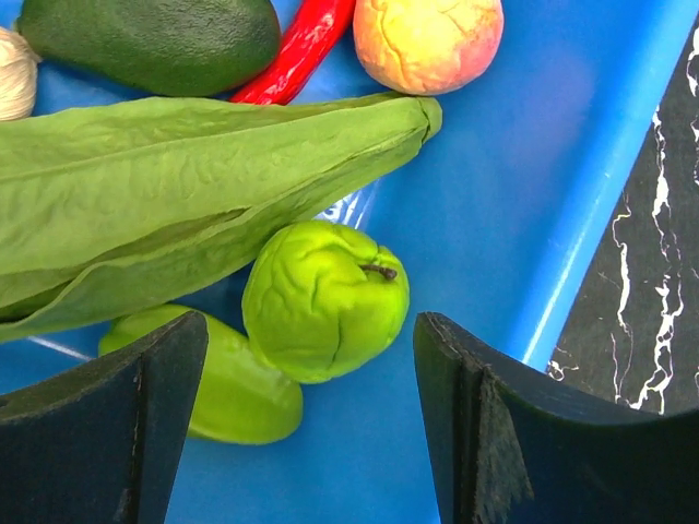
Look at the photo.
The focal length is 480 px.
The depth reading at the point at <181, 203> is 17.5cm.
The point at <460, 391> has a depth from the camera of 9.9cm.
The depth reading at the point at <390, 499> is 17.2cm.
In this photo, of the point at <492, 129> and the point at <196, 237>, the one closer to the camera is the point at <196, 237>.
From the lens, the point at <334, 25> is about 22.1cm away.
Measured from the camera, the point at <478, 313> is 17.4cm away.
